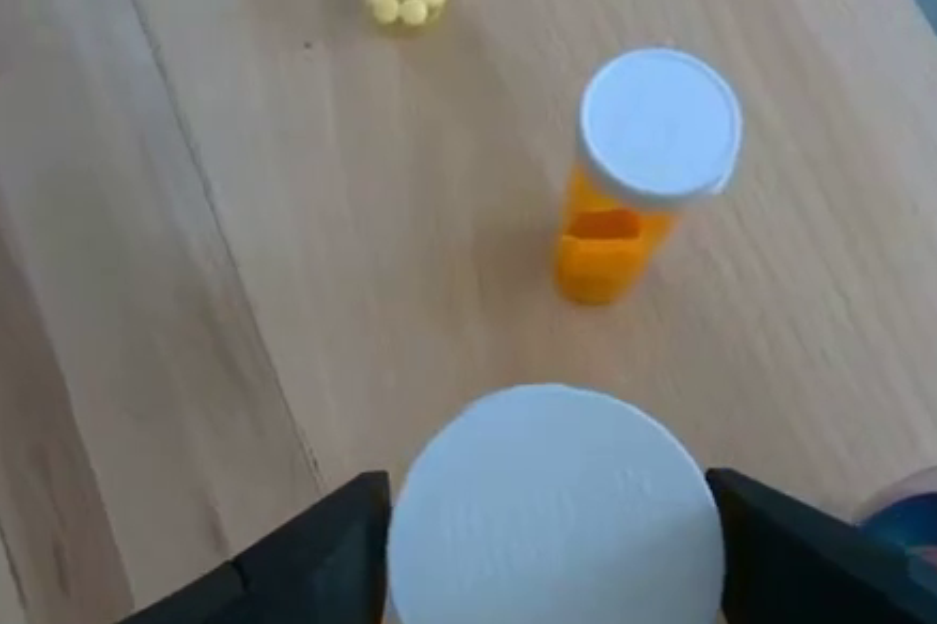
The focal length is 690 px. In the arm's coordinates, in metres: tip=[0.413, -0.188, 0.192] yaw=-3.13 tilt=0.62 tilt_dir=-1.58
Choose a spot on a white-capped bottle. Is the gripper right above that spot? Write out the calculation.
White-capped bottle: at (555, 554)
Where the gripper would land: (557, 497)
Gap right in the image ≈ -0.002 m
Gap up in the image ≈ -0.009 m
Image right, in the arm's axes = (cos(yaw), sin(yaw)) = (cos(-3.13), sin(-3.13)) = (-1.000, -0.012)
Image up, in the arm's axes = (-sin(yaw), cos(yaw)) = (0.012, -1.000)
Move = gap right * image right + gap up * image up = -0.002 * (-1.000, -0.012) + (-0.009) * (0.012, -1.000) = (0.002, 0.009) m
Goal = tip + move = (0.413, -0.188) + (0.002, 0.009) = (0.415, -0.179) m
Distance to move = sqrt(0.002^2 + 0.009^2) = 0.009 m
Lined up (within 0.02 m)? 0.009 < 0.02, so yes
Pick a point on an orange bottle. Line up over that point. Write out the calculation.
Orange bottle: at (617, 208)
Where the gripper would land: (557, 497)
Gap right in the image ≈ 0.012 m
Gap up in the image ≈ 0.049 m
Image right, in the arm's axes = (cos(yaw), sin(yaw)) = (cos(-3.13), sin(-3.13)) = (-1.000, -0.012)
Image up, in the arm's axes = (-sin(yaw), cos(yaw)) = (0.012, -1.000)
Move = gap right * image right + gap up * image up = 0.012 * (-1.000, -0.012) + 0.049 * (0.012, -1.000) = (-0.011, -0.049) m
Goal = tip + move = (0.413, -0.188) + (-0.011, -0.049) = (0.402, -0.237) m
Distance to move = sqrt((-0.011)^2 + (-0.049)^2) = 0.050 m
Lined up already (within 0.02 m)? 0.050 >= 0.02, so no
